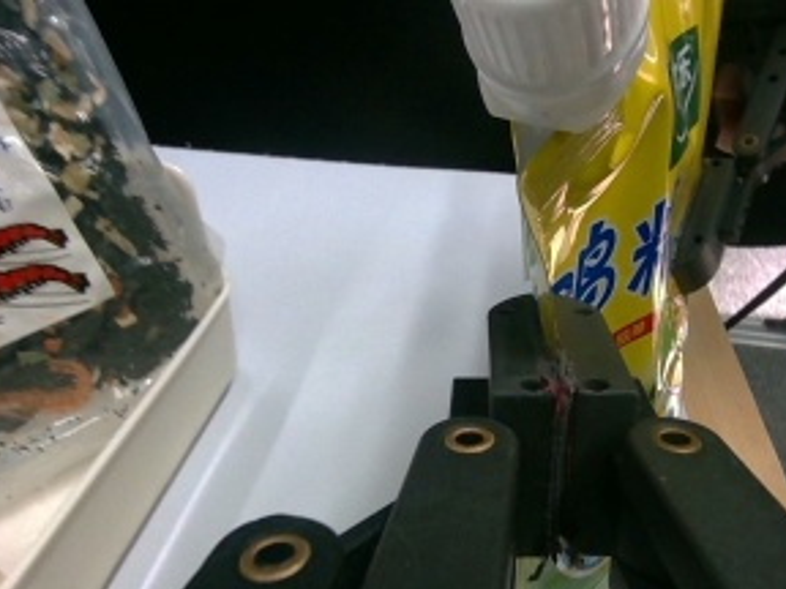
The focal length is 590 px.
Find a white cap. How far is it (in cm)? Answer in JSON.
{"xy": [552, 47], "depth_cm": 9.0}
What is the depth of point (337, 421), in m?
0.254
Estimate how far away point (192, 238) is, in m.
0.226
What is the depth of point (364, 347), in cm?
29.1
